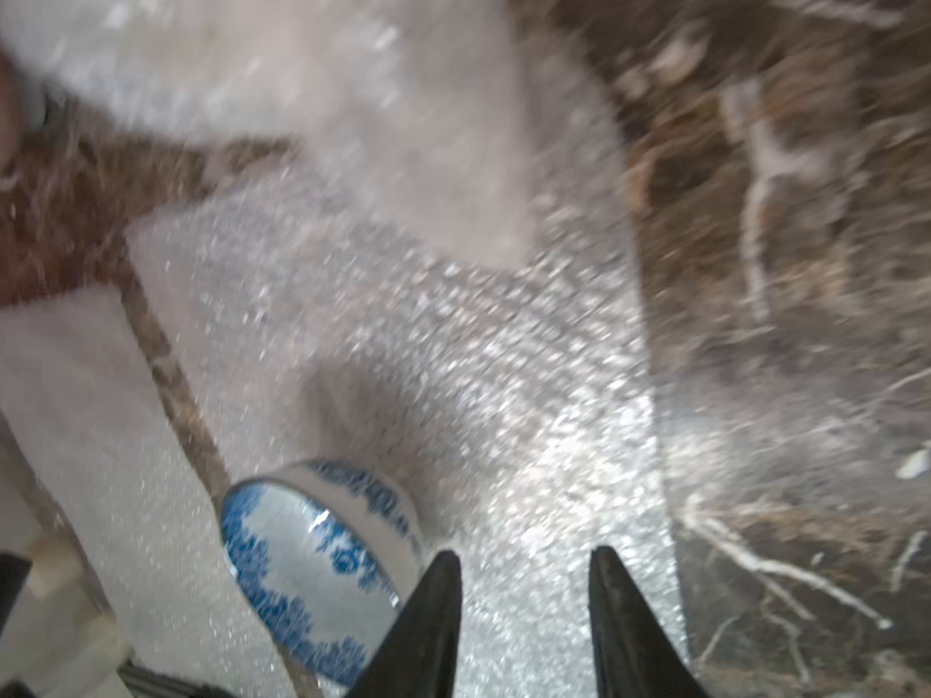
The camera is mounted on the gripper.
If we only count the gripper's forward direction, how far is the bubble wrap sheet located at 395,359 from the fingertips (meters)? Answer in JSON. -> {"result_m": 0.112}
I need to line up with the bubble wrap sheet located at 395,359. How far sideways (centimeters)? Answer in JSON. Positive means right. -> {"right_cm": -6.7}
